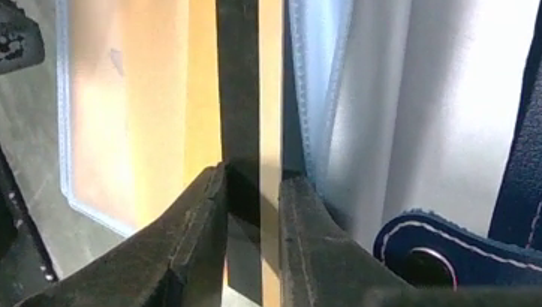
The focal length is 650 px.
camera-to-point at [86, 238] minus camera-to-point at [475, 282]? No need to be exact. Answer: by 15 centimetres
camera-to-point at [273, 189] minus camera-to-point at [306, 301]? No need to be exact. Answer: by 6 centimetres
camera-to-point at [265, 277] minus camera-to-point at [539, 253]? No need to be exact. Answer: by 4 centimetres
